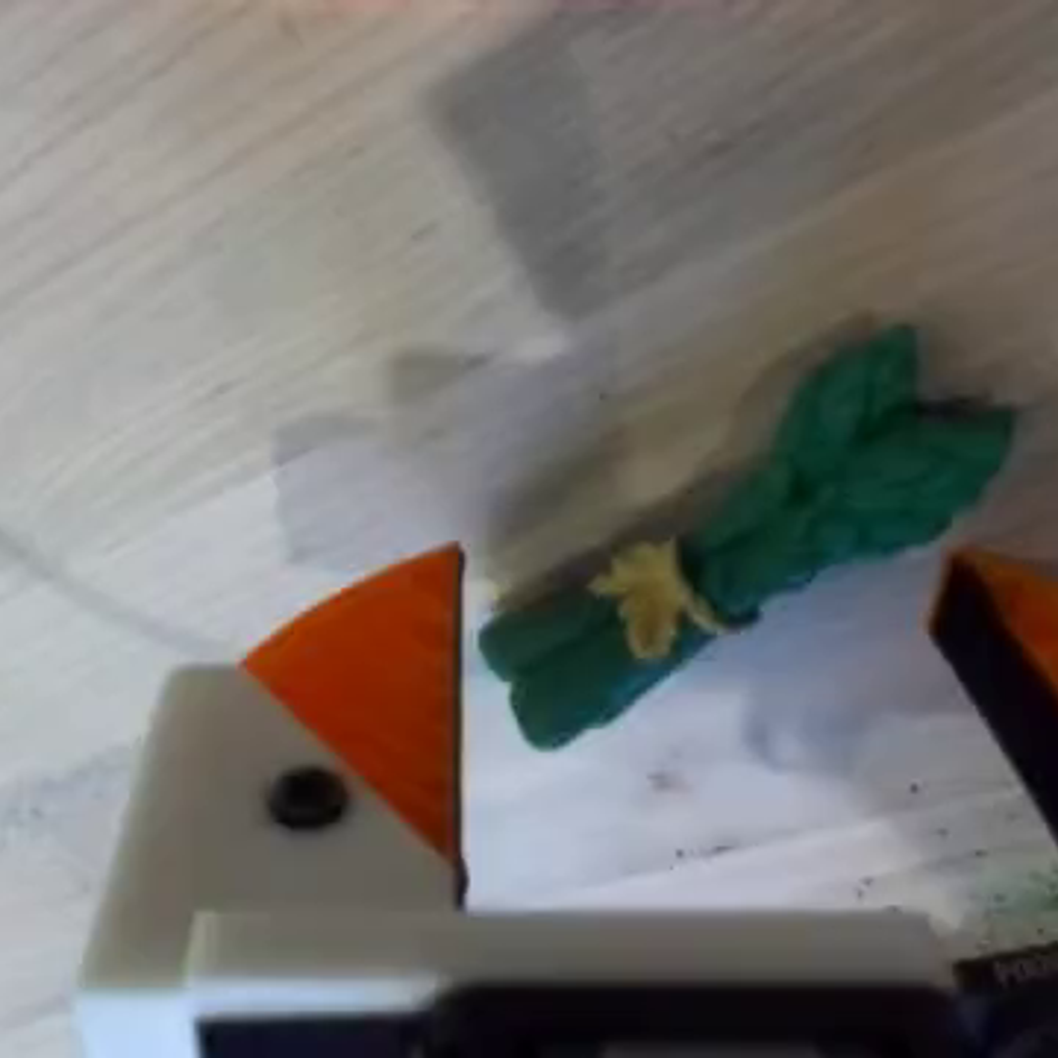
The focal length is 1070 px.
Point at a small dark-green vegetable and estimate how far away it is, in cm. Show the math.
Pixel: (739, 530)
Opposite edges: (519, 727), (942, 400)
Span in the image = √((942 - 519)² + (727 - 400)²) = 535 px
Physical span ≈ 9.3 cm
Distance from the camera = focal length × physical span / span in the image = 1070 × 9.3 / 535 = 18.6 cm
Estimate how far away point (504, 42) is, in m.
0.153
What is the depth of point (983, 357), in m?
0.171
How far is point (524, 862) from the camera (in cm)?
26.8
